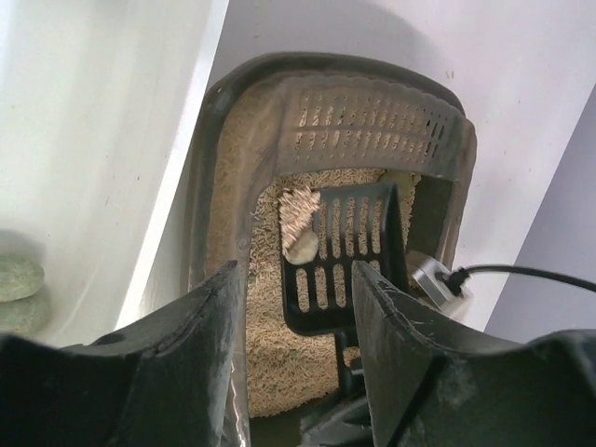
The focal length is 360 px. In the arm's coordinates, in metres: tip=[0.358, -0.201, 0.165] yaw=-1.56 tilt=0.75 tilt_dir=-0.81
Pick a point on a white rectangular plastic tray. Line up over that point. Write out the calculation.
White rectangular plastic tray: pixel (104, 78)
Where the gripper would land: (222, 216)
Offset right in the picture: about -0.037 m
Offset up in the picture: about 0.073 m
Picture right, in the arm's axes = (cos(yaw), sin(yaw)) = (cos(-1.56), sin(-1.56)) = (0.011, -1.000)
Picture up, in the arm's axes = (-sin(yaw), cos(yaw)) = (1.000, 0.011)
Move = offset right * picture right + offset up * picture up = -0.037 * (0.011, -1.000) + 0.073 * (1.000, 0.011) = (0.073, 0.038) m
Target = tip + move = (0.358, -0.201) + (0.073, 0.038) = (0.431, -0.163) m
Distance to move = sqrt(0.073^2 + 0.038^2) = 0.082 m
Lined up already (within 0.02 m)? 0.082 >= 0.02, so no
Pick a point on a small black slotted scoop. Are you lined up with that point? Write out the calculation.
Small black slotted scoop: pixel (328, 314)
Where the gripper would land: (222, 216)
Offset right in the picture: about 0.082 m
Offset up in the picture: about -0.104 m
Picture right, in the arm's axes = (cos(yaw), sin(yaw)) = (cos(-1.56), sin(-1.56)) = (0.011, -1.000)
Picture up, in the arm's axes = (-sin(yaw), cos(yaw)) = (1.000, 0.011)
Move = offset right * picture right + offset up * picture up = 0.082 * (0.011, -1.000) + (-0.104) * (1.000, 0.011) = (-0.103, -0.083) m
Target = tip + move = (0.358, -0.201) + (-0.103, -0.083) = (0.255, -0.284) m
Distance to move = sqrt((-0.103)^2 + (-0.083)^2) = 0.132 m
Lined up (within 0.02 m)? 0.132 >= 0.02, so no
